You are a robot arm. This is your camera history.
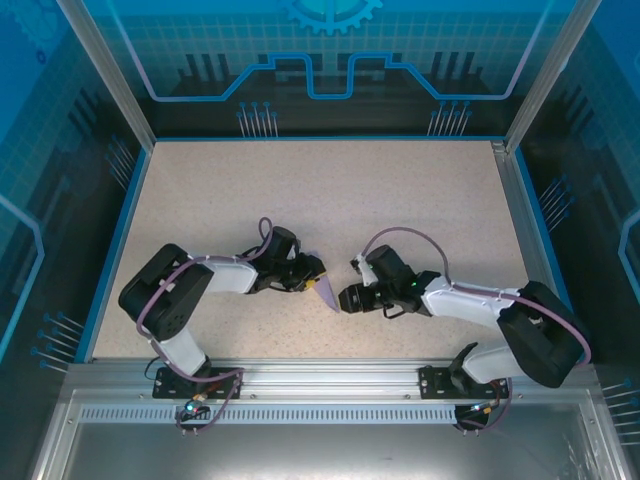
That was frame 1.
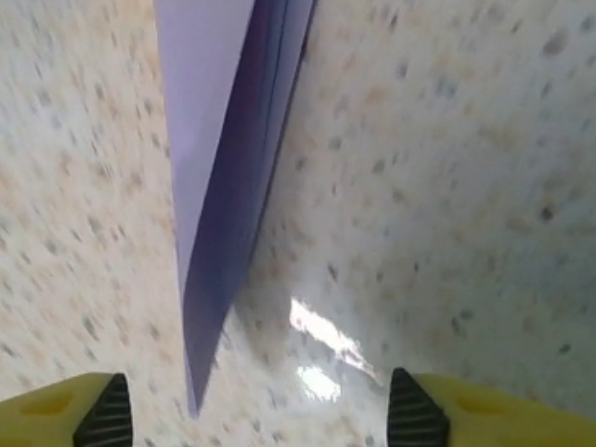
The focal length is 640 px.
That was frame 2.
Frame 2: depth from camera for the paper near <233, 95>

5.3 in

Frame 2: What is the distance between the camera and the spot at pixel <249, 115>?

5.3 in

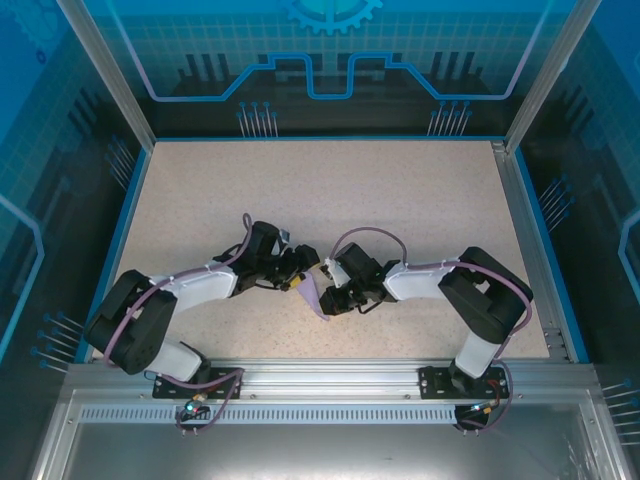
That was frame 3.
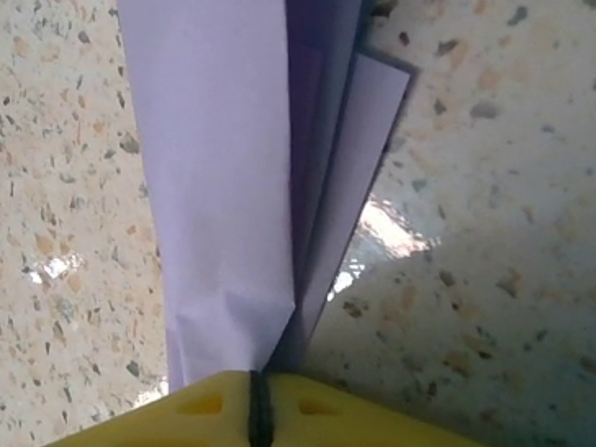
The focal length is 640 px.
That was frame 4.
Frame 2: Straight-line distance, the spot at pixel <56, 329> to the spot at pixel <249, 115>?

3.2 in

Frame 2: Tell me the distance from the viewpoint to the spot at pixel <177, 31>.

5.6 in

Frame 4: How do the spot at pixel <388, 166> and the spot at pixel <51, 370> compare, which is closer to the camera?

the spot at pixel <388, 166>

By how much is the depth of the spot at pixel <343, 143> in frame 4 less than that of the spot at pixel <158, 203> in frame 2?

2.6 in

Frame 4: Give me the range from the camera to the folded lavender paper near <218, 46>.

3.2 in

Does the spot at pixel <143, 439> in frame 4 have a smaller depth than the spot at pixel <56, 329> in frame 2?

yes

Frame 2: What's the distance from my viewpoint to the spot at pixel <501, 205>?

4.4 in

